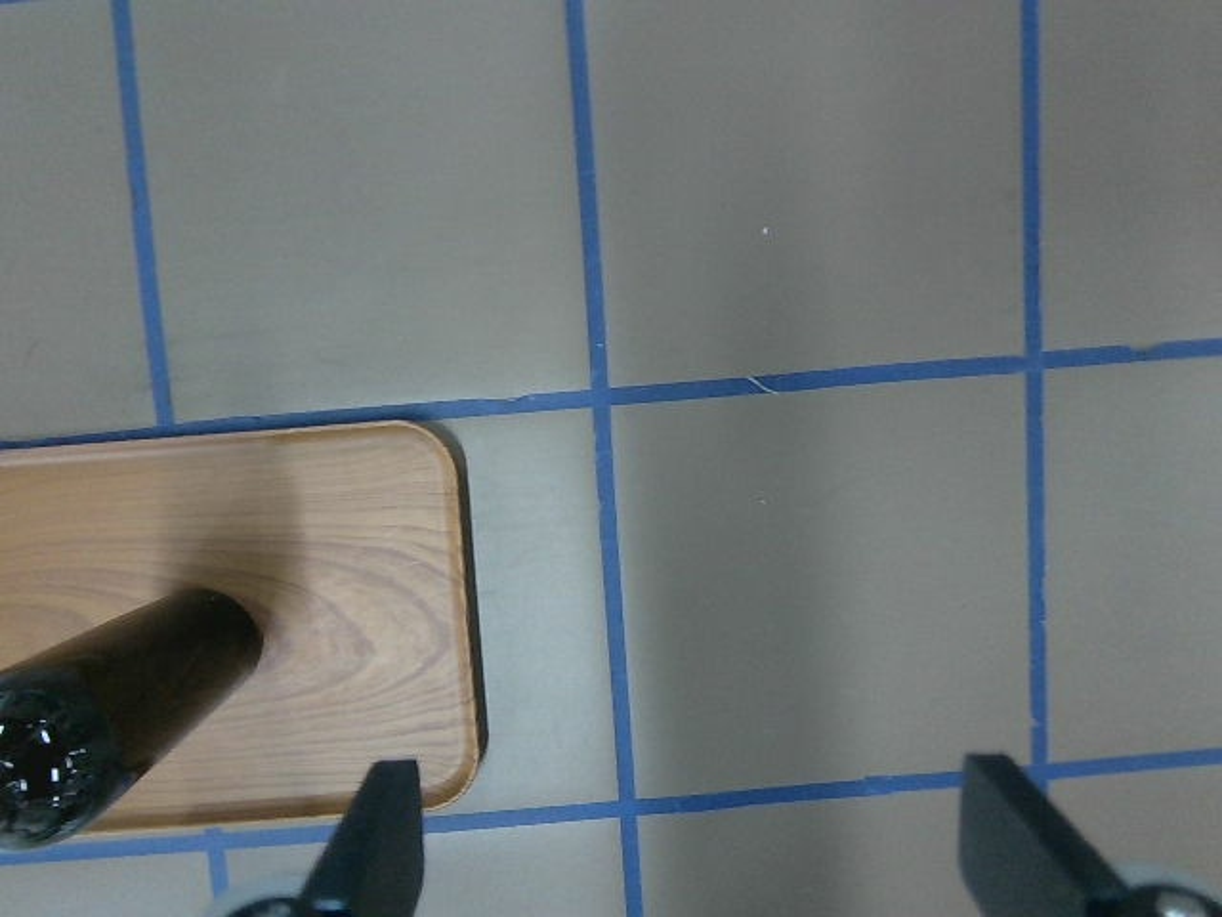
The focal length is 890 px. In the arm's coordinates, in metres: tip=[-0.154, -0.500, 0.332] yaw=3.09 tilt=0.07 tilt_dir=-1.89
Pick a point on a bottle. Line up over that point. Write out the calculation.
Bottle: pixel (115, 686)
Spot straight below the gripper: (633, 532)
Error right in the picture ≈ -0.214 m
Error up in the picture ≈ -0.040 m
Picture right, in the arm's axes = (cos(yaw), sin(yaw)) = (cos(3.09), sin(3.09)) = (-0.999, 0.052)
Picture up, in the arm's axes = (-sin(yaw), cos(yaw)) = (-0.052, -0.999)
Move = error right × picture right + error up × picture up = -0.214 × (-0.999, 0.052) + (-0.040) × (-0.052, -0.999) = (0.216, 0.029) m
Target = tip + move = (-0.154, -0.500) + (0.216, 0.029) = (0.062, -0.471) m
Length of the move = √(0.216² + 0.029²) = 0.218 m
Lined up before moving (within 0.02 m)? 0.218 ≥ 0.02, so no
